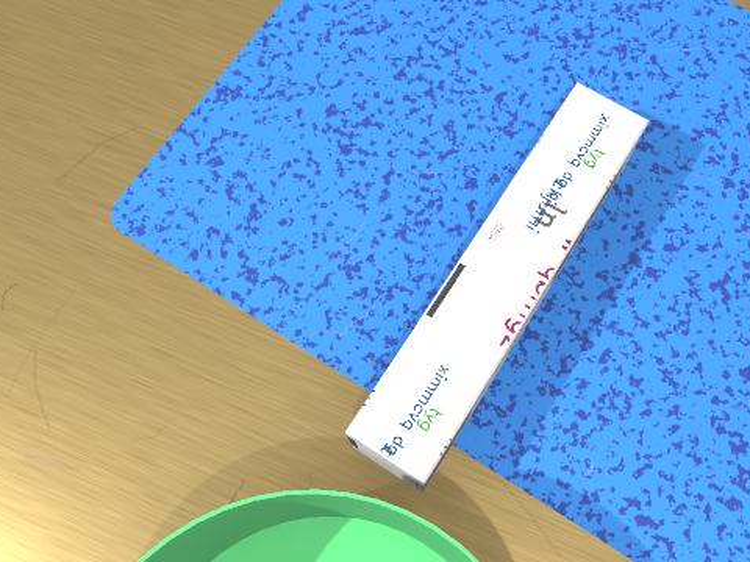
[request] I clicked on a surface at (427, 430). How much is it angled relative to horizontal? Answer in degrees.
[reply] 0
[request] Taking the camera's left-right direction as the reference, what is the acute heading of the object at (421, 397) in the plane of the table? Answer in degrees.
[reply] 57
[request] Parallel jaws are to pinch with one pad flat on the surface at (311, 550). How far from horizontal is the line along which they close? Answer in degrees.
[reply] 90
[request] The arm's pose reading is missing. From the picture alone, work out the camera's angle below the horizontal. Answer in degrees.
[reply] 71
